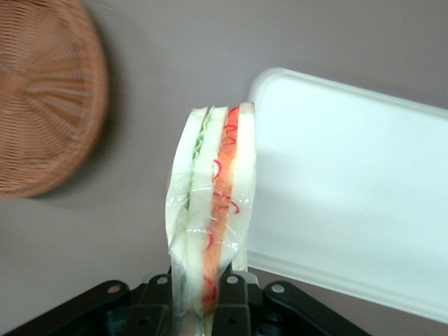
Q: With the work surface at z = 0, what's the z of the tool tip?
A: 215mm
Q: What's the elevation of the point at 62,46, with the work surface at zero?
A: 16mm
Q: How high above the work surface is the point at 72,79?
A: 15mm
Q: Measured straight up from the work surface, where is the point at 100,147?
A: 0mm
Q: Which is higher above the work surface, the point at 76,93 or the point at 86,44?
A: The point at 86,44
